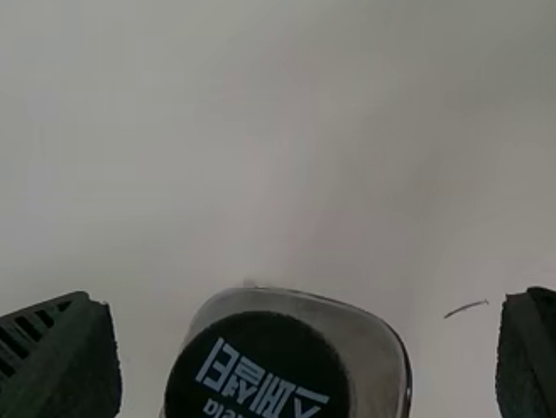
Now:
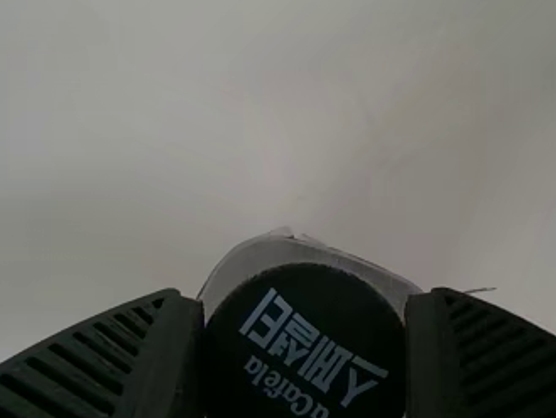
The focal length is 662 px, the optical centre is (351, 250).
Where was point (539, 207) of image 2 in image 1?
[517, 219]
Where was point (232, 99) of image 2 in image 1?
[216, 159]
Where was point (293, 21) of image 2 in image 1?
[263, 80]
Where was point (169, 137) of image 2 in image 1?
[163, 204]
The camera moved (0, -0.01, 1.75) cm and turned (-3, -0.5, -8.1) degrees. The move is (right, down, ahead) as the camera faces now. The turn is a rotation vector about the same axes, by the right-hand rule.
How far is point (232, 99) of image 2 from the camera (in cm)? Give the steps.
Match in image 1: (216, 159)
Lens distortion: small
Without the rotation = (216, 159) rotated by (3, 0.5, 8.1) degrees = (237, 106)
Parallax in y = 106 - 99 = 7 px, too small to triangulate
Depth by eye ≈ 30.4 cm
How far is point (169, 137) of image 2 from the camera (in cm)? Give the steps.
Match in image 1: (163, 204)
Lens distortion: small
Without the rotation = (163, 204) rotated by (3, 0.5, 8.1) degrees = (179, 143)
Parallax in x = 179 - 169 = 10 px
Pixels from centre = 179 - 351 = -172 px
Depth = (focal length × move right - pixels from centre × move ahead) / parallax = (662 × 0 - (-172) × 1.75) / 10 = (0 - (-301)) / 10 = 301 / 10 = 30.1 cm
